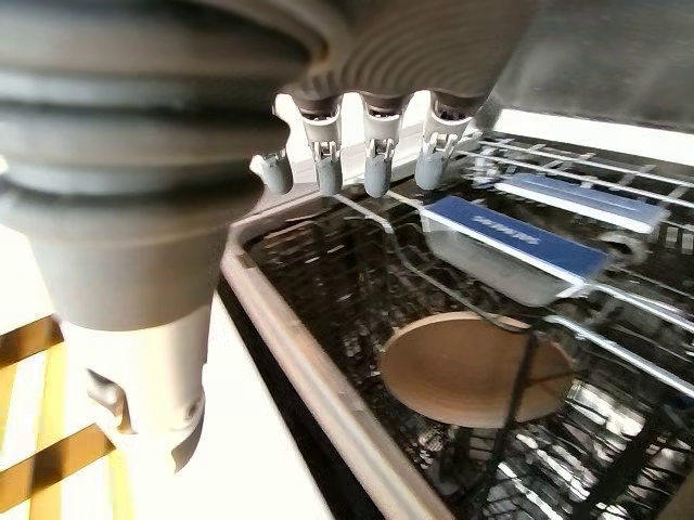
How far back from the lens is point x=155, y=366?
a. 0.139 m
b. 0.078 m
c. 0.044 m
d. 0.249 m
b. 0.078 m
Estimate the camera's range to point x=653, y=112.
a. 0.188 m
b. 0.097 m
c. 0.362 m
c. 0.362 m
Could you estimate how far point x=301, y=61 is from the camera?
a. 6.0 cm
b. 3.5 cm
a. 6.0 cm
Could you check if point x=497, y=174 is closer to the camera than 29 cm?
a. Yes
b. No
b. No
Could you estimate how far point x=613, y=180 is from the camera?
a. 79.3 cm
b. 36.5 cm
b. 36.5 cm
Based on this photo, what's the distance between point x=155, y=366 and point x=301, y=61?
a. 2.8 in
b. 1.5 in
a. 2.8 in
